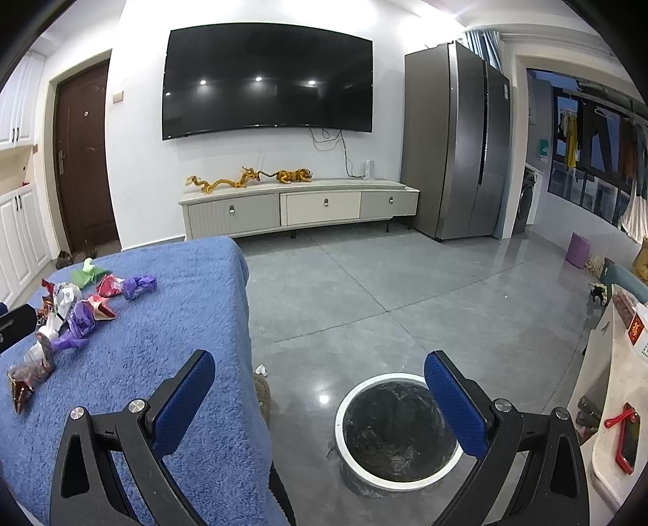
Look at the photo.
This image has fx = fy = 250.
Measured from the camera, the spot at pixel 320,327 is 0.995 meters away.
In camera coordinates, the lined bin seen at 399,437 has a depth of 0.497 meters.
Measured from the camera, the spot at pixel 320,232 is 1.969 meters away.
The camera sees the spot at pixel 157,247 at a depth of 0.499 meters.
